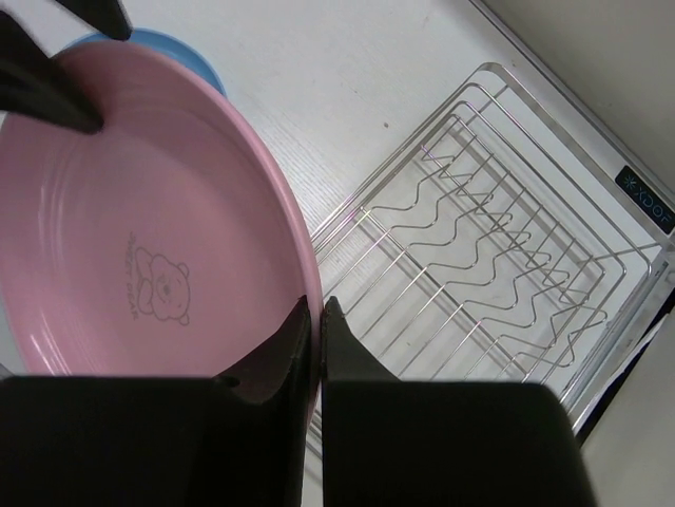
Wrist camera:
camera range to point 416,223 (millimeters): 498
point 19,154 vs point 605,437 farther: point 605,437
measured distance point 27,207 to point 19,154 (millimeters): 27
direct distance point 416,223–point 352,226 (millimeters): 78
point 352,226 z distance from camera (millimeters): 485
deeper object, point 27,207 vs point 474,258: point 474,258
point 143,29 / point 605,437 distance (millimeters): 768
